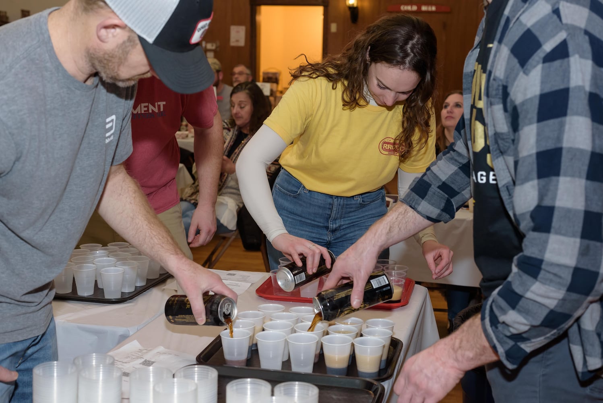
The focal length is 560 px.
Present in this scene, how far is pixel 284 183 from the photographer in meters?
2.14

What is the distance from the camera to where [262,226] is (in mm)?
1897

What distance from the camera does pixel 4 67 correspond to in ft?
3.40

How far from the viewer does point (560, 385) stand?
3.49 feet

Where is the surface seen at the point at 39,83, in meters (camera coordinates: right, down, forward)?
(-0.50, -0.23, 1.08)

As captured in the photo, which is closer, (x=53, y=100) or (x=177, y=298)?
(x=53, y=100)

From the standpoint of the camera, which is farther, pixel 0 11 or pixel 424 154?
pixel 0 11

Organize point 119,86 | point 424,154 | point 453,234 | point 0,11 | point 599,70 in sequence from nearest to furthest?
1. point 599,70
2. point 119,86
3. point 424,154
4. point 453,234
5. point 0,11

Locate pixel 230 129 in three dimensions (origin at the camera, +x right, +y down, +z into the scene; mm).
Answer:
(-567, -580, 4512)

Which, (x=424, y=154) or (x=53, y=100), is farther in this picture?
(x=424, y=154)

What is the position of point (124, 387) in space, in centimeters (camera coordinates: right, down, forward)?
(-38, 40, 121)

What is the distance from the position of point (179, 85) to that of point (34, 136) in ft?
0.97

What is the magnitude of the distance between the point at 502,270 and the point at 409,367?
0.26 m

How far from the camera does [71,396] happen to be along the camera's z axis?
1.03 meters

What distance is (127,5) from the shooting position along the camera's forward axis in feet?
3.37

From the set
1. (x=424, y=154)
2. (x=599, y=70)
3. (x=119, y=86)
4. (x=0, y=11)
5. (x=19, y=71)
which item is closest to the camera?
(x=599, y=70)

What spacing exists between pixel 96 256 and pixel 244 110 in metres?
2.62

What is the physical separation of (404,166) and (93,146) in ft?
4.04

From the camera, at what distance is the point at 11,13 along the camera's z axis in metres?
7.69

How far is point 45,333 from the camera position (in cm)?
139

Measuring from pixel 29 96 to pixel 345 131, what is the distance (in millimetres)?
1151

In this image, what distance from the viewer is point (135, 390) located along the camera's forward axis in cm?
103

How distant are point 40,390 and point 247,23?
29.4 feet
